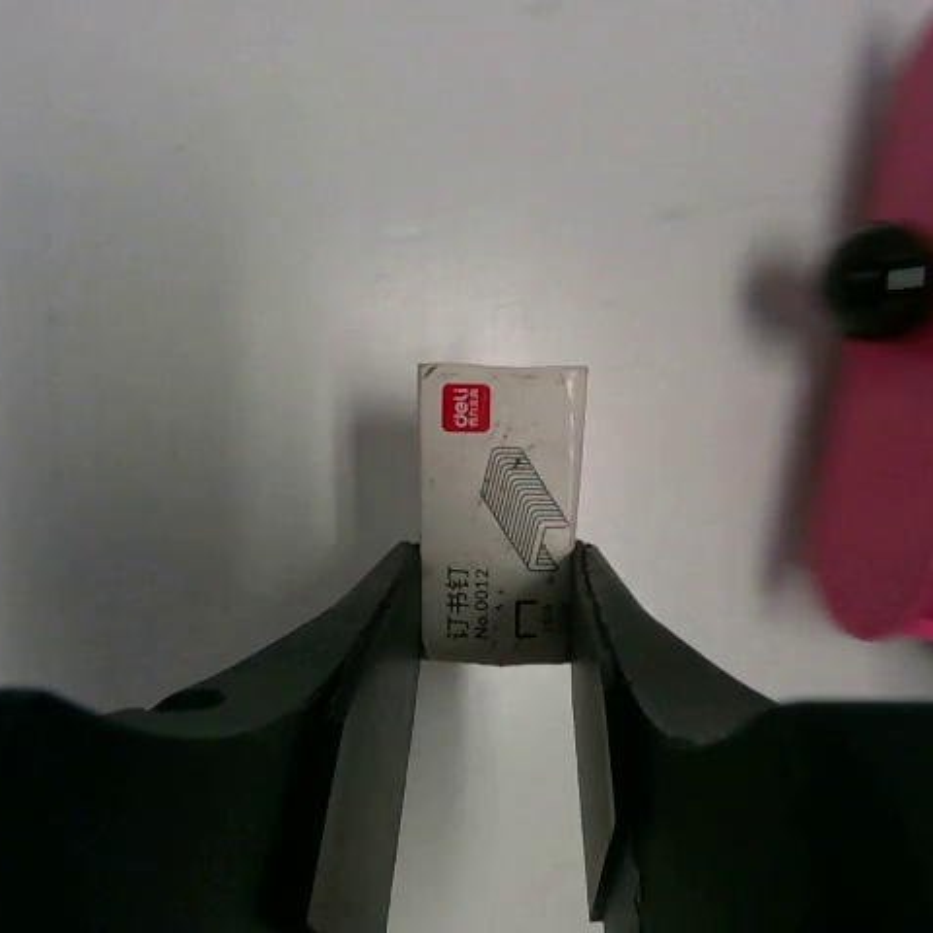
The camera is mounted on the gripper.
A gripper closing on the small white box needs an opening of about 1.1 inches.
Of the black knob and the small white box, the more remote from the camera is the black knob.
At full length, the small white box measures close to 2.1 inches.
